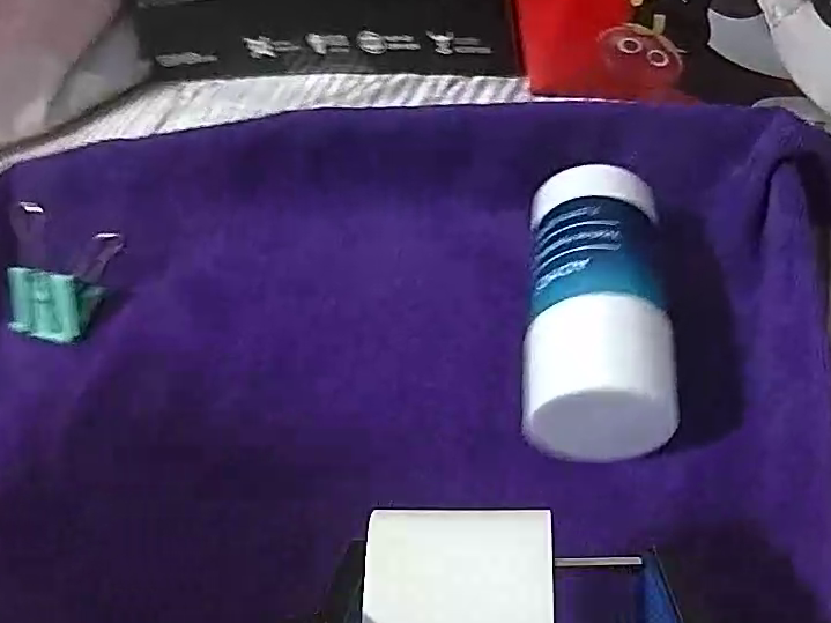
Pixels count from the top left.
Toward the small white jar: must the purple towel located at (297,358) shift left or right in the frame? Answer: right
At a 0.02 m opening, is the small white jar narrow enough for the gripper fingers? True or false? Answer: false
